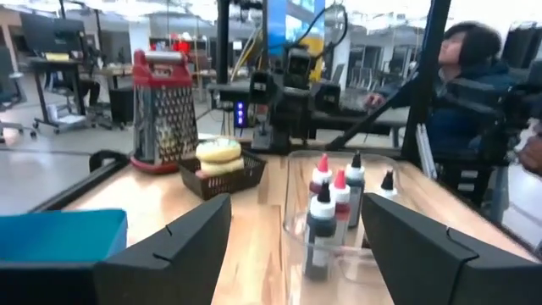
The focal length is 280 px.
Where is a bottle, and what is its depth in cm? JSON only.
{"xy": [354, 169], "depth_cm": 41.4}
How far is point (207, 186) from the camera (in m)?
0.49
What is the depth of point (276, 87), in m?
0.54
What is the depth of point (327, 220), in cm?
30.1
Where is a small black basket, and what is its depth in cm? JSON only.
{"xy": [238, 180], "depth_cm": 53.0}
